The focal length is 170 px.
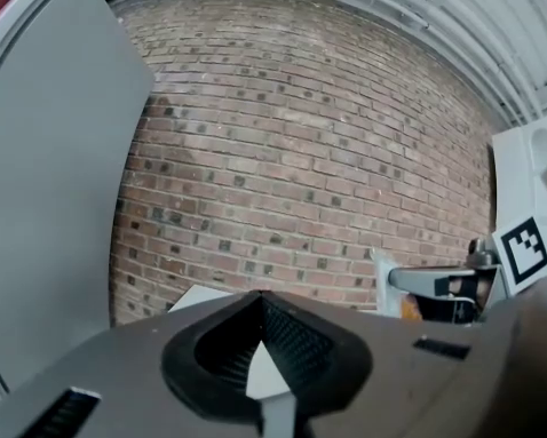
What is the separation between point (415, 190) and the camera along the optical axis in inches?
26.19

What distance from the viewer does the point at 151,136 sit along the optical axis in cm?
53.0

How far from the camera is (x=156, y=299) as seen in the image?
1.818 ft

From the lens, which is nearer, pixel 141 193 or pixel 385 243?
pixel 141 193

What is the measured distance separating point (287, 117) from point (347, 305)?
0.773 meters

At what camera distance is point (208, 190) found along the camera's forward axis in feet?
1.857

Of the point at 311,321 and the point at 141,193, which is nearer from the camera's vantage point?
the point at 311,321

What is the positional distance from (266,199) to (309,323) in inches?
21.13

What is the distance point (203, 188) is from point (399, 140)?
858mm

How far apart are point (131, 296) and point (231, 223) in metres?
0.530

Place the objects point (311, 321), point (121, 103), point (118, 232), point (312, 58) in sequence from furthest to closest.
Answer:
point (312, 58) → point (118, 232) → point (121, 103) → point (311, 321)

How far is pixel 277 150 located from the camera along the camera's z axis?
589 mm

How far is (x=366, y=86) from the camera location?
2.049ft

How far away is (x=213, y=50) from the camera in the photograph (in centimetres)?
53.9

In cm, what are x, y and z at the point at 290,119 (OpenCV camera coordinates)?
(6.8, -37.3, 59.0)

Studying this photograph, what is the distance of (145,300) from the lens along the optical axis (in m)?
0.549

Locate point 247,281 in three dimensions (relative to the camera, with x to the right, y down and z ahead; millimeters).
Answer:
(-89, 225, 593)

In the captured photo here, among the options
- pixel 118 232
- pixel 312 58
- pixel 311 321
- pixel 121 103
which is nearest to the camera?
pixel 311 321

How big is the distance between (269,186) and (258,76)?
0.471m

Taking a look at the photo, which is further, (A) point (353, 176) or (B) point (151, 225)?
(A) point (353, 176)

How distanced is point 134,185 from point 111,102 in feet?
1.030

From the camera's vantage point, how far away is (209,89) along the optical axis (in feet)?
1.801

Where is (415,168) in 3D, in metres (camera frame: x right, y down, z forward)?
(0.658, -0.219, 0.663)
